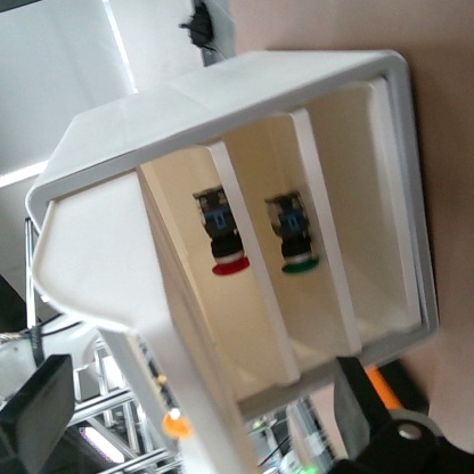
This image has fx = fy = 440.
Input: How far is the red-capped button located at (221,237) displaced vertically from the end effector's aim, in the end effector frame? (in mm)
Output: Up by 20mm.
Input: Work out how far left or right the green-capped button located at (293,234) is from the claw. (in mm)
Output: Right by 70mm.
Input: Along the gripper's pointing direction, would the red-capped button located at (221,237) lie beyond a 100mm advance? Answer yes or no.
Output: Yes.
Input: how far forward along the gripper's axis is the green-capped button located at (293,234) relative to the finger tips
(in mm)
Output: 268mm.
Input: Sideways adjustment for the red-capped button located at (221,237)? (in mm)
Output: Right by 1mm.
